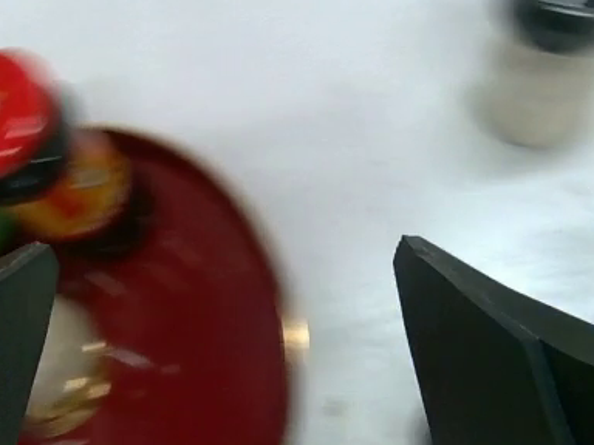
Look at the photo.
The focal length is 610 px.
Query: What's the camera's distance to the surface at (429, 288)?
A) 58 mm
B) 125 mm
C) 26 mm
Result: B)
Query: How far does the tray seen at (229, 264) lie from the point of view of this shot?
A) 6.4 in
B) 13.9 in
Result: B)
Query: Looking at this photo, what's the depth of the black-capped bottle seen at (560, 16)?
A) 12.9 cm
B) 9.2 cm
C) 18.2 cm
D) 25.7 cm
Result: D)
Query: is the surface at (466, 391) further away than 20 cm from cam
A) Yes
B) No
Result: B)
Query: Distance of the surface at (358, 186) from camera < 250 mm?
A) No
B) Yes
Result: A)
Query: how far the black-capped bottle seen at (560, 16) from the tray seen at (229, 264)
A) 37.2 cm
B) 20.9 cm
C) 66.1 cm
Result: B)
